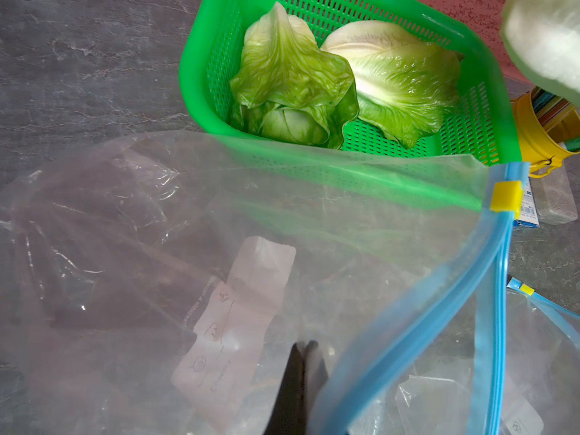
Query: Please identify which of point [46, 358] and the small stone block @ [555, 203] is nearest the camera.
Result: Point [46, 358].
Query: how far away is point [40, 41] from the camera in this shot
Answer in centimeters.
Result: 28.9 cm.
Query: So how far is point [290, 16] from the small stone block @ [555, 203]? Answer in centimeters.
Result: 47.3 cm.
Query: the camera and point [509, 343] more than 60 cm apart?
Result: No.
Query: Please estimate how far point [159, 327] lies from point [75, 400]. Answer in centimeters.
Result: 7.1 cm.
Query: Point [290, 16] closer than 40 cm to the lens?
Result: Yes.
